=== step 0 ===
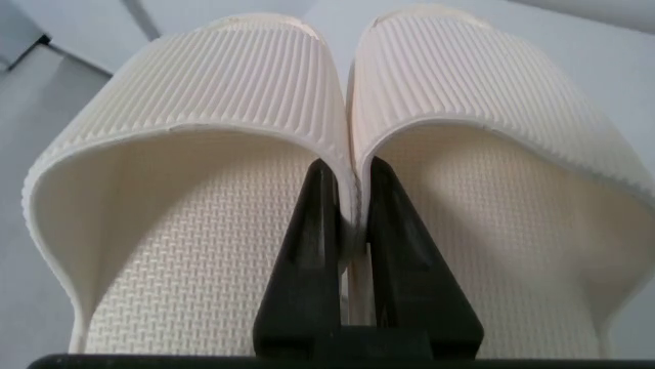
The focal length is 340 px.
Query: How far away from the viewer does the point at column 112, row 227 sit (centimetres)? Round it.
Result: 19 centimeters
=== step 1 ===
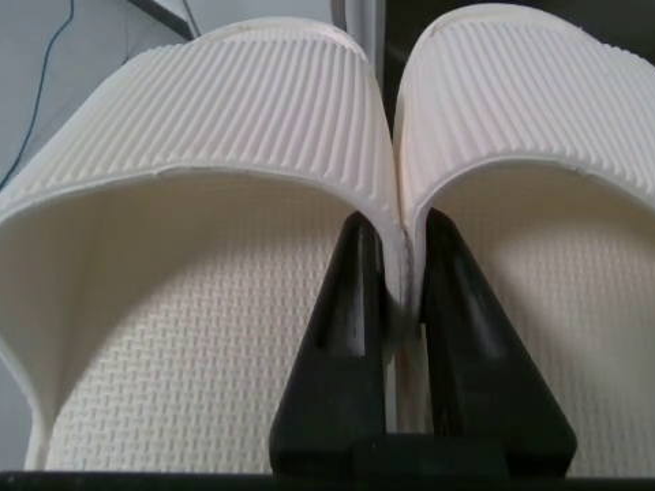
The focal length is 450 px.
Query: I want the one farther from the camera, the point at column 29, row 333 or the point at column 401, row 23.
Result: the point at column 401, row 23
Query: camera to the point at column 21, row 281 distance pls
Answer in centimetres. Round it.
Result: 17 centimeters
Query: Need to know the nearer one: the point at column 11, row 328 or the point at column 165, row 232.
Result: the point at column 11, row 328
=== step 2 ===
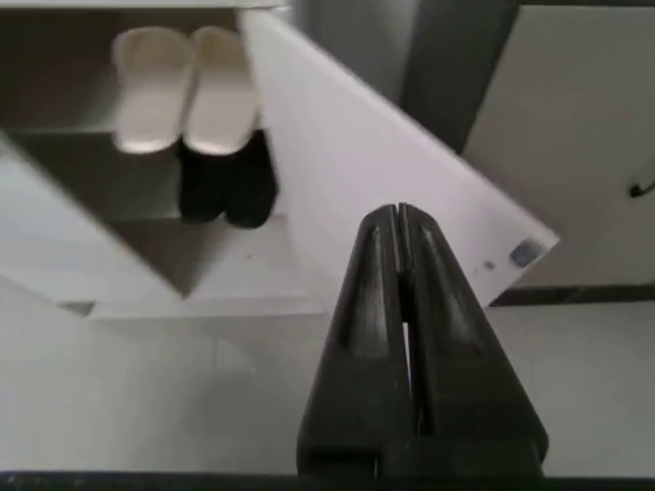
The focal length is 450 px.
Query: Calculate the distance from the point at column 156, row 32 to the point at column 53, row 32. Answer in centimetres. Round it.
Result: 14 centimeters
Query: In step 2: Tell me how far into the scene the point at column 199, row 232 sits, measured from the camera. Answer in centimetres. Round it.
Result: 95 centimeters
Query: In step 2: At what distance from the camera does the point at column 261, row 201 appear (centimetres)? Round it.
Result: 73 centimeters
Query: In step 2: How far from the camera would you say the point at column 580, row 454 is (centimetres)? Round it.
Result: 101 centimeters
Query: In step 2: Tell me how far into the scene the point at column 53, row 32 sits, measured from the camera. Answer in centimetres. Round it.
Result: 60 centimeters
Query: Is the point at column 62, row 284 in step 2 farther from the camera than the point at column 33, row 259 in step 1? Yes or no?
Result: yes
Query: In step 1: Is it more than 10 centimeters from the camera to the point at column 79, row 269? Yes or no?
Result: yes
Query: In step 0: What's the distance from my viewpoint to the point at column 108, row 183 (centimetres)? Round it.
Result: 17 centimeters
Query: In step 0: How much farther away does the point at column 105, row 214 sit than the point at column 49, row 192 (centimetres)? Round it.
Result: 3 centimeters
